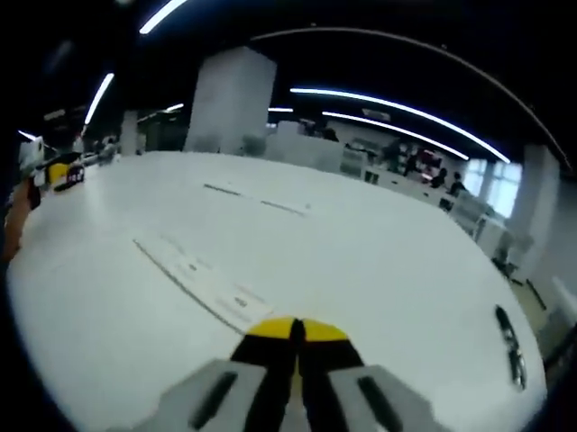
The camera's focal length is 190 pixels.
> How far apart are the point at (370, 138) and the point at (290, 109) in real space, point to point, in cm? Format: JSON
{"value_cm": 204.6}
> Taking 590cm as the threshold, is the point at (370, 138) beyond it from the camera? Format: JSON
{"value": false}
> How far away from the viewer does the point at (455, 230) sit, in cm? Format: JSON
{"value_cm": 40.6}
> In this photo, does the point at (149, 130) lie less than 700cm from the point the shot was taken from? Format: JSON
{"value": true}
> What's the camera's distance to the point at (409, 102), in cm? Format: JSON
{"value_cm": 300.6}
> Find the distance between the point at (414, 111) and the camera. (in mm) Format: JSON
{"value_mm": 3087}
